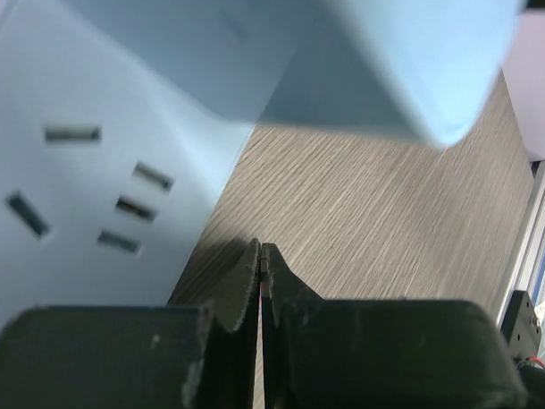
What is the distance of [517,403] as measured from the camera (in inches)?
1.16

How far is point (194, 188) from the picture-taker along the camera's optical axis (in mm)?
137

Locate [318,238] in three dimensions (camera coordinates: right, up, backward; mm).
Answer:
(24, -17, -180)

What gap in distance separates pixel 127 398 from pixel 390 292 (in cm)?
21.2

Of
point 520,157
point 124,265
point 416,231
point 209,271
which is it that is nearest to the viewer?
point 124,265

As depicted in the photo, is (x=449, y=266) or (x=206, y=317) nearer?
(x=206, y=317)

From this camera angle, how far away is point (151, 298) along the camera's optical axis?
0.125 metres

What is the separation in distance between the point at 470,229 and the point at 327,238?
18.0 cm

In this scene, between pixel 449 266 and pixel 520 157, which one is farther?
pixel 520 157

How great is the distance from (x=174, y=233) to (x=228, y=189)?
3.0 cm

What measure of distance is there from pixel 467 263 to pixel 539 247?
0.196m

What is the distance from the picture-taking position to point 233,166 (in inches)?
5.85

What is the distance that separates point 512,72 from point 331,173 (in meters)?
0.376

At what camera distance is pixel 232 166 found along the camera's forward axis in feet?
0.486

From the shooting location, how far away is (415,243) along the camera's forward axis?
23.9cm

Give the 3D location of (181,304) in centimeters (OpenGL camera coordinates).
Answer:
(-3.5, -3.9, -13.6)

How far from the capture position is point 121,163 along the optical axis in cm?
8.6

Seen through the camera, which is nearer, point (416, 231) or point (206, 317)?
point (206, 317)

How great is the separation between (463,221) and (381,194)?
4.61 inches

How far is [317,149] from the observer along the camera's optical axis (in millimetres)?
184

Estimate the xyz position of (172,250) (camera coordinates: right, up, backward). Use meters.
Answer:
(-0.037, -0.017, -0.131)

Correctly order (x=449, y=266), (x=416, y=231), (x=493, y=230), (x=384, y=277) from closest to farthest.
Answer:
(x=384, y=277) → (x=416, y=231) → (x=449, y=266) → (x=493, y=230)

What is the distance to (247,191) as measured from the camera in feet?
0.505
